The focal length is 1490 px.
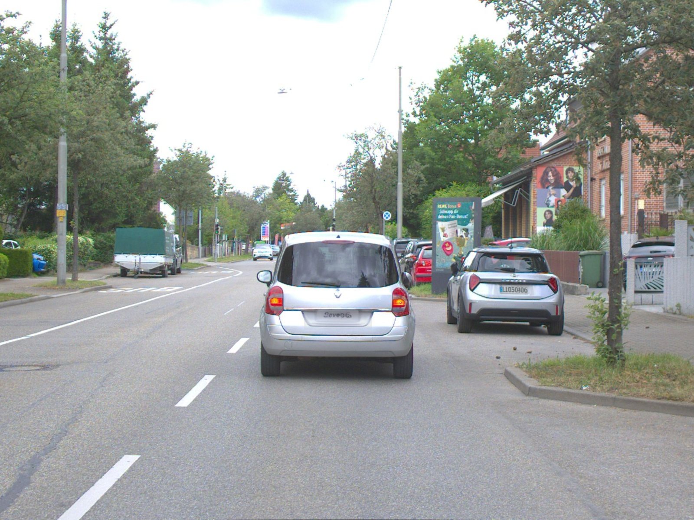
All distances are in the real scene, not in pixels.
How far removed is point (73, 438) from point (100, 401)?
2437mm

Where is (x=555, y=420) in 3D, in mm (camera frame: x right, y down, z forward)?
(1814, 1382, 12928)

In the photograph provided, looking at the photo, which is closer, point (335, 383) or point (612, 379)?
point (612, 379)

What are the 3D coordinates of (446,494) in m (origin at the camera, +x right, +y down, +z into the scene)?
(0.61, 1.42, 9.08)

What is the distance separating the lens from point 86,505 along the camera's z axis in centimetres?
866

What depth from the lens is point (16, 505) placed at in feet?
28.3

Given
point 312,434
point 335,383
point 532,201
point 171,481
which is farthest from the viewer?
point 532,201

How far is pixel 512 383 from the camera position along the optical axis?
16.0 metres

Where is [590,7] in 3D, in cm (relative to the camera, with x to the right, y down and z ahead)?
(238, -246, 1454)

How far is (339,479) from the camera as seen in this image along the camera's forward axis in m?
9.58

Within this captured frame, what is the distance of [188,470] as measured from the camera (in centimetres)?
997

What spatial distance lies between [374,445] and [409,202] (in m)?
68.8

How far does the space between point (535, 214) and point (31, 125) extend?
116 feet

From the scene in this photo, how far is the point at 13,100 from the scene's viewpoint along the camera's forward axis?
30.7 metres

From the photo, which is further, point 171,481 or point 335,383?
point 335,383

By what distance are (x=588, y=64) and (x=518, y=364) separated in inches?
198

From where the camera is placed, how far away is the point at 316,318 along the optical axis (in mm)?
15086

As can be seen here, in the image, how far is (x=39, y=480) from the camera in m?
9.53

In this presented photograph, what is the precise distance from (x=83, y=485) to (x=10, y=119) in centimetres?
2255

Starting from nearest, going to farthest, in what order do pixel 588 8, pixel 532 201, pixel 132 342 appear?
pixel 588 8 < pixel 132 342 < pixel 532 201

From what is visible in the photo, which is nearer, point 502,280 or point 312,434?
point 312,434

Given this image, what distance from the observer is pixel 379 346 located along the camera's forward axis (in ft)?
49.4

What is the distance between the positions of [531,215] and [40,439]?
5758cm
